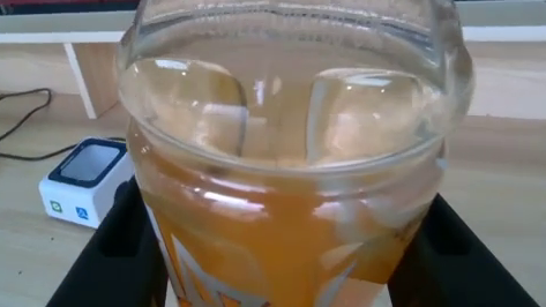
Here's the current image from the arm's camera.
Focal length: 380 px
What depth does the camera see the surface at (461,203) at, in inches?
Its depth is about 19 in.

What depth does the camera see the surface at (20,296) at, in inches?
Its depth is about 15 in.

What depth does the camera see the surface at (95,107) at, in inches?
Its depth is about 28 in.

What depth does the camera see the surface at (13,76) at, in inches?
Its depth is about 33 in.

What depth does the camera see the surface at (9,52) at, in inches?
Its depth is about 31 in.

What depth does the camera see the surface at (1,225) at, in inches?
Its depth is about 19 in.

